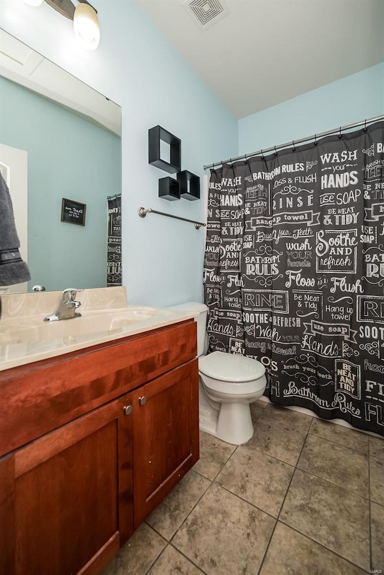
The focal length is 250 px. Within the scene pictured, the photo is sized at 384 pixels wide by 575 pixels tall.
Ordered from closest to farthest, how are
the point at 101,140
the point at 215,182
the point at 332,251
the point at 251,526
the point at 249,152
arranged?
the point at 251,526 < the point at 101,140 < the point at 332,251 < the point at 215,182 < the point at 249,152

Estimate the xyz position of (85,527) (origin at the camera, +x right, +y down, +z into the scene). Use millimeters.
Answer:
(-312, 703, 719)

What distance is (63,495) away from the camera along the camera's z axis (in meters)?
0.66

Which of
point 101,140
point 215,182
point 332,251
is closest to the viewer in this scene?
point 101,140

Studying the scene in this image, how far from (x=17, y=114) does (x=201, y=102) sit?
1.50 meters

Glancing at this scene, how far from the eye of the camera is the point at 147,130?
1.54 meters

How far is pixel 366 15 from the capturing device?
1492 mm

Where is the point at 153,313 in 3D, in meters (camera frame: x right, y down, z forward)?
(-0.19, 0.13, 1.22)

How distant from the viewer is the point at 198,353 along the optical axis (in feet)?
5.90

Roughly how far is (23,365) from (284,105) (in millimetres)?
2776

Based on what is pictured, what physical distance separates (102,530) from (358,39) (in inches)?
116

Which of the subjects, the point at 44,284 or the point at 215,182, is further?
the point at 215,182

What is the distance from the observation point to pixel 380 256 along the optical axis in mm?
1485

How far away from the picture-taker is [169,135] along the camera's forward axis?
1558 millimetres

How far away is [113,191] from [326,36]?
1.77 m

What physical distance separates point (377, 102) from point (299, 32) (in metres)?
0.79

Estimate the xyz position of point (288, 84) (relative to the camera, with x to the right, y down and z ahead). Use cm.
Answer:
(80, -169, 204)

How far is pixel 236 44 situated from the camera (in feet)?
5.54

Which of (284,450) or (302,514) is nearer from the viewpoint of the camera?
(302,514)

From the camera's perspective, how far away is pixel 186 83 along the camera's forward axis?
6.04ft

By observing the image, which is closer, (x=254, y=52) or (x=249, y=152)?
(x=254, y=52)

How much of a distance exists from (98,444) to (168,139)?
1.67 meters

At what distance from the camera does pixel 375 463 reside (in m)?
1.34
